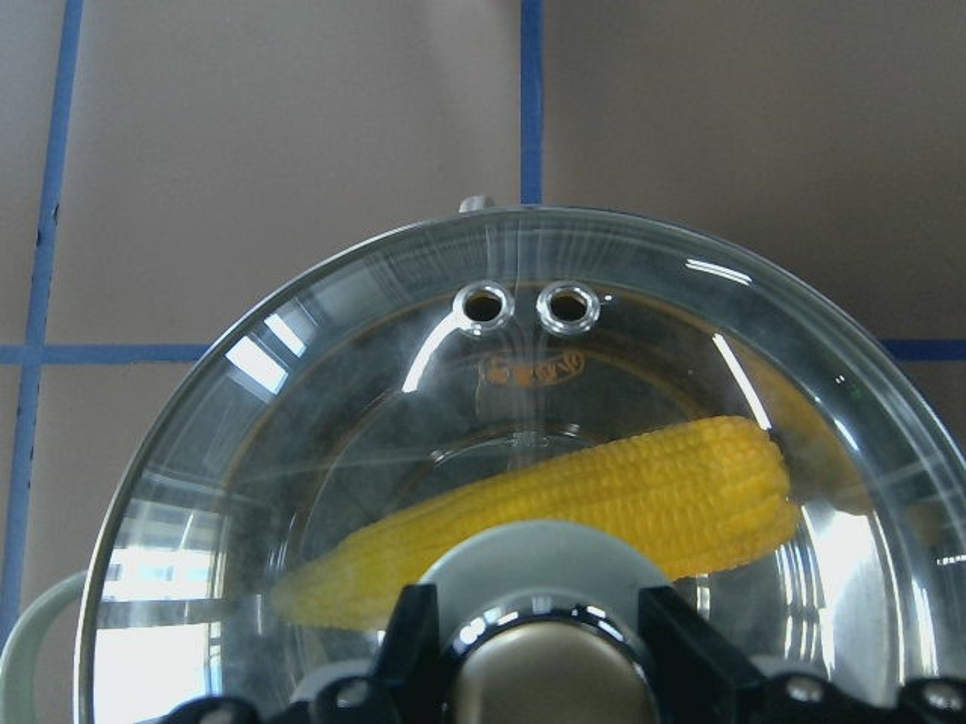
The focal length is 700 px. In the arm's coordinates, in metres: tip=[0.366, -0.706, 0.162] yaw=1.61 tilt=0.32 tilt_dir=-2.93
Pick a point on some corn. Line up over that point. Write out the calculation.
Corn: at (692, 493)
Going straight down, the gripper lands at: (539, 619)
Error right in the picture ~ 0.050 m
Error up in the picture ~ 0.028 m
Picture right, in the arm's axes = (cos(yaw), sin(yaw)) = (cos(1.61), sin(1.61)) = (-0.039, 0.999)
Picture up, in the arm's axes = (-sin(yaw), cos(yaw)) = (-0.999, -0.039)
Move = error right * picture right + error up * picture up = 0.050 * (-0.039, 0.999) + 0.028 * (-0.999, -0.039) = (-0.030, 0.049) m
New position = tip + move = (0.366, -0.706) + (-0.030, 0.049) = (0.336, -0.657) m
Length of the move = sqrt((-0.030)**2 + 0.049**2) = 0.057 m
Lined up already (within 0.02 m)? 0.057 >= 0.02, so no
